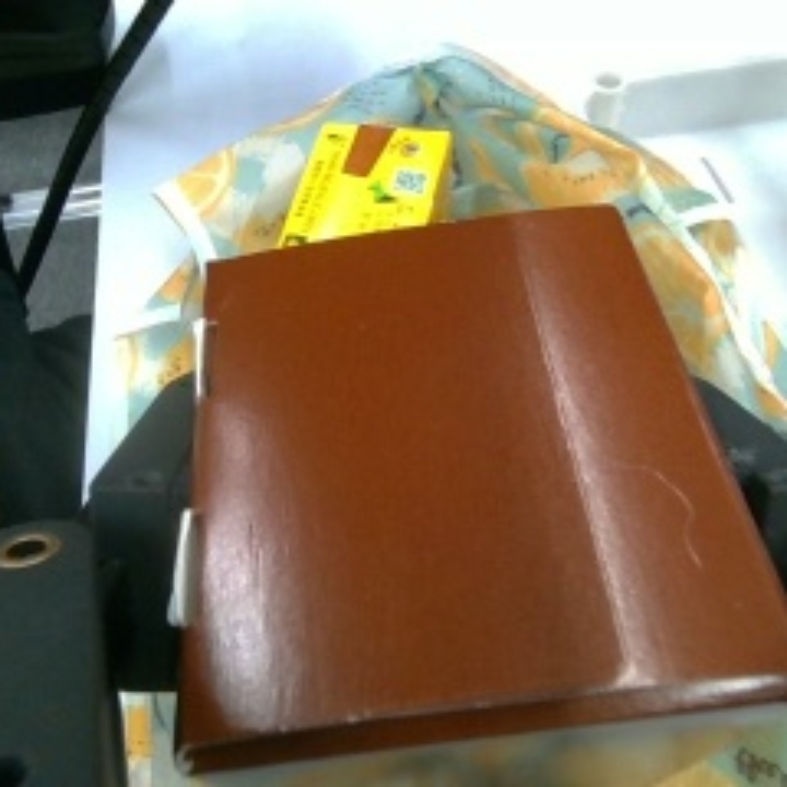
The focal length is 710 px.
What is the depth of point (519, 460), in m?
0.078
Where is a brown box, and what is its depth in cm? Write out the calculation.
Pixel: (470, 493)
Endpoints: (194, 512), (721, 451)
Apparent size = √((721 − 194)² + (512 − 451)²) = 531 px
Real size ≈ 5.8 cm
Depth = focal length × real size ÷ apparent size = 710 × 5.8 ÷ 531 = 7.8 cm
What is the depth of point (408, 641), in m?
0.068
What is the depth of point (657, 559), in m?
0.070
